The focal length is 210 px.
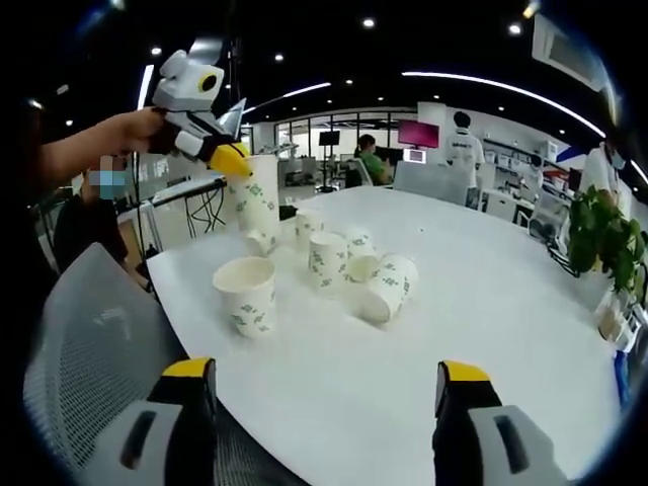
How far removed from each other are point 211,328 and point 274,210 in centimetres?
18.3

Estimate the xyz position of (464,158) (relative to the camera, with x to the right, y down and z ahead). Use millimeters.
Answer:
(1515, -1121, 1766)

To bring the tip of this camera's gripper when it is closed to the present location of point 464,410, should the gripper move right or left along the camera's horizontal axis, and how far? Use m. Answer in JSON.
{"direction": "right", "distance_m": 0.041}

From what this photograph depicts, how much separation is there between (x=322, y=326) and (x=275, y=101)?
18.810 feet

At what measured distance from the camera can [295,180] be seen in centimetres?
492.8

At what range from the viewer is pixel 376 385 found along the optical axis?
19.0 cm

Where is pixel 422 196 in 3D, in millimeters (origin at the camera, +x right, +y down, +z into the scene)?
(535, -353, 1048)

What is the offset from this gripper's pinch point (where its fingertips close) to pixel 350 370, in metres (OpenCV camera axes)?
(0.017, 0.062, 0.081)

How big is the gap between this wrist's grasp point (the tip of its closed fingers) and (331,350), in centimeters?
11.7

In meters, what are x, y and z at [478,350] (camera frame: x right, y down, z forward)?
(0.200, 0.117, 0.208)

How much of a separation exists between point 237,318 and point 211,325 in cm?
7.4

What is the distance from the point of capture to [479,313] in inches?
10.62

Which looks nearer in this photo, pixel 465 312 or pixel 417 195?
pixel 465 312

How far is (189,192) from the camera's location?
48.5 cm

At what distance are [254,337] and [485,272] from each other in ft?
1.515

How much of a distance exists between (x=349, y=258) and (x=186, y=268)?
1.134 ft

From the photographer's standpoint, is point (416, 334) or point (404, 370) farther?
point (416, 334)

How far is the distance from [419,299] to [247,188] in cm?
29.0

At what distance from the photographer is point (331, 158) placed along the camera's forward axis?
475.3 centimetres

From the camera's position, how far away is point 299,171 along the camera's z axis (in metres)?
4.869

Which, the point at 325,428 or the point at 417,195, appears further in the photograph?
the point at 417,195

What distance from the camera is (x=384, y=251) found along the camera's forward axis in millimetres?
454

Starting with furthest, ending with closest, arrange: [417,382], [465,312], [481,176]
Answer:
[481,176] → [465,312] → [417,382]

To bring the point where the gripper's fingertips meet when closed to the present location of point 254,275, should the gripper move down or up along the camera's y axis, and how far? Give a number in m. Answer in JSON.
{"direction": "up", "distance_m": 0.037}

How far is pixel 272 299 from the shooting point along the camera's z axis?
228 mm

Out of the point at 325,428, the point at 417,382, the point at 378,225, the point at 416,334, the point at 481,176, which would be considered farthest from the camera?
the point at 481,176

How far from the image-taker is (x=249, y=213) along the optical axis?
9.14 inches
